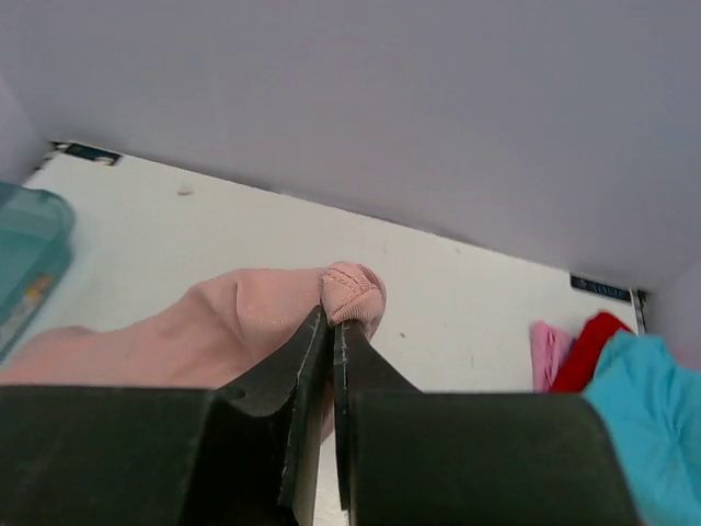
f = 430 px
The depth of the surface at x=627, y=275 exceeds that of the surface at x=639, y=151 by 18.8 cm.
As far as I can tell, the surface at x=629, y=308 is 74.5 cm from the camera.
Checking the surface at x=501, y=215 against the surface at x=668, y=83, the one with less depth is the surface at x=668, y=83.
Looking through the camera, the surface at x=500, y=232 is about 75.5 cm away.
